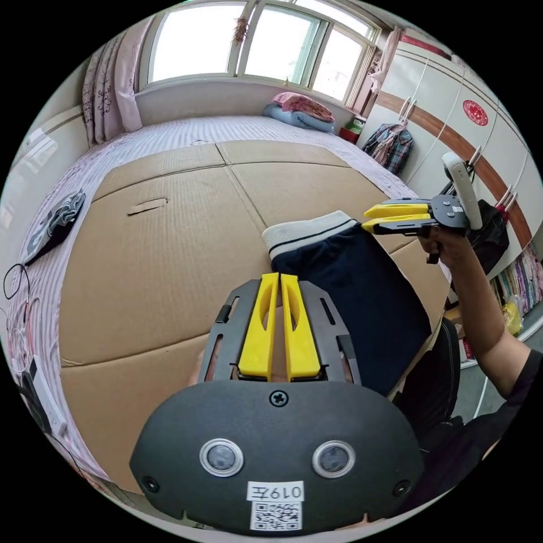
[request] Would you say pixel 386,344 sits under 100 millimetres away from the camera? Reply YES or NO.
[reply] NO.
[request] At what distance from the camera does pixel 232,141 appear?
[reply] Approximately 625 millimetres.
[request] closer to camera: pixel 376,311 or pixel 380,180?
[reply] Pixel 376,311.
